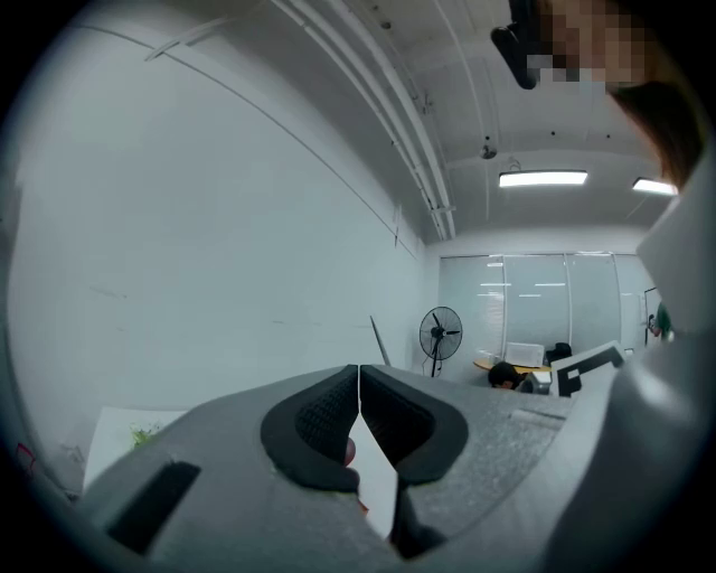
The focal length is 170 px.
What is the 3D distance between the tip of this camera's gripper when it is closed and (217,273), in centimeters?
74.1

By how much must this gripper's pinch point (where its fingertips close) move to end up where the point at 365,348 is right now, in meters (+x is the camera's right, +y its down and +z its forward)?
(0.053, 0.510, 1.316)

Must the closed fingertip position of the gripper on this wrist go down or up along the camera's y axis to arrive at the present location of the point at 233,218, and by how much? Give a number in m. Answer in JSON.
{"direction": "up", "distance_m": 0.338}

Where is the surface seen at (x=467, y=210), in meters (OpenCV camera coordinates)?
(2.074, -1.409, 2.750)

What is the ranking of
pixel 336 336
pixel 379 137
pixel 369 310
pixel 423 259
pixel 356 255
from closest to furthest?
pixel 336 336, pixel 356 255, pixel 369 310, pixel 379 137, pixel 423 259

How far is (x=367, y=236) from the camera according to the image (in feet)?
4.830

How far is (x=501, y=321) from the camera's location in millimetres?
2147

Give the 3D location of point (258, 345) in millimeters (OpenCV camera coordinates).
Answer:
(-468, 286, 704)

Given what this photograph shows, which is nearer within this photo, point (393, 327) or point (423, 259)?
point (393, 327)

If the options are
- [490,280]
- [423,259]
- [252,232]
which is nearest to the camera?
[252,232]

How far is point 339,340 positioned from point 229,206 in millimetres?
1024

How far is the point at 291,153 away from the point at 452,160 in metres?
2.634

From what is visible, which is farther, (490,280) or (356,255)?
(490,280)

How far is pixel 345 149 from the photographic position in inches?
47.56

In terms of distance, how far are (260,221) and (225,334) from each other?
1.744 feet

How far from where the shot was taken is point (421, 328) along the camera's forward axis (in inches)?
98.55

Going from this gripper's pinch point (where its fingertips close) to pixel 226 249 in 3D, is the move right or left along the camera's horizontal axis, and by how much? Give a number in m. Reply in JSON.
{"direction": "left", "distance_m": 0.557}

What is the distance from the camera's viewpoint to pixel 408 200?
2.466m

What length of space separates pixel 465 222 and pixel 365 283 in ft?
8.607

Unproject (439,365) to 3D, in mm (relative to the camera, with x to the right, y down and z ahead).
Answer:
(1313, 1318, 2443)

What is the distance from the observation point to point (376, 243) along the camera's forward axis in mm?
1593

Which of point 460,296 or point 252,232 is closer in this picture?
point 252,232

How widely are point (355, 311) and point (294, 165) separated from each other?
3.581 ft

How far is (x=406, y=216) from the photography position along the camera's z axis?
234.3 cm

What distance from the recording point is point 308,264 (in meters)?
0.953

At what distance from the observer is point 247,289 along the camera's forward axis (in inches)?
26.49

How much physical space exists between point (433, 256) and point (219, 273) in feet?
10.292
